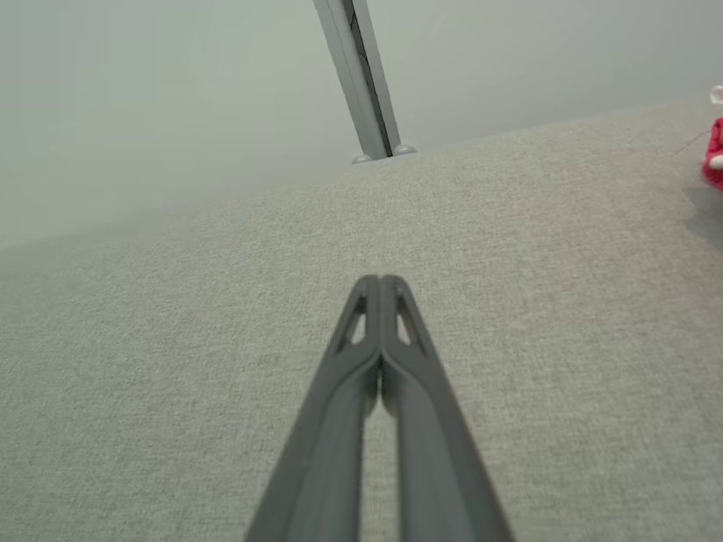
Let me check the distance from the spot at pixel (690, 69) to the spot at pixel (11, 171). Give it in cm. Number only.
112.0
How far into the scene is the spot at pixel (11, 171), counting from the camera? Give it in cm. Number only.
79.6
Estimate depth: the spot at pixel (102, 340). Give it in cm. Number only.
28.4
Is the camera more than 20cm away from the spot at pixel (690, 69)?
yes
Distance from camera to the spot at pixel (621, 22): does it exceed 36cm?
yes
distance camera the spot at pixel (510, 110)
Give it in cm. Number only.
62.5
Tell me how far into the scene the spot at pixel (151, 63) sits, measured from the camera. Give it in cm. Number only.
64.5
